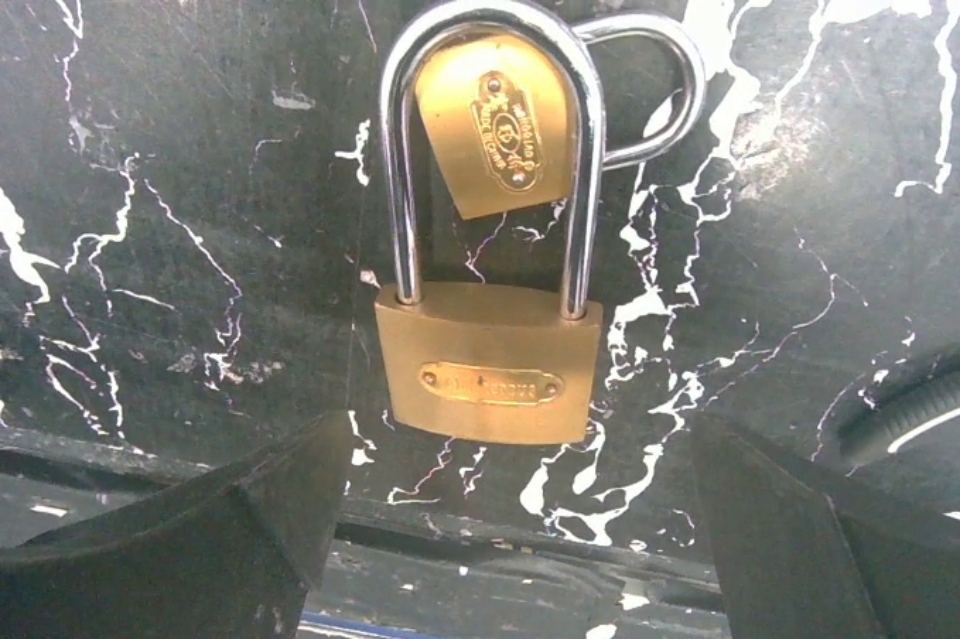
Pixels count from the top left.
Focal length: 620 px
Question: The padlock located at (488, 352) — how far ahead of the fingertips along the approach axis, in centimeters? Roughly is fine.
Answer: 2

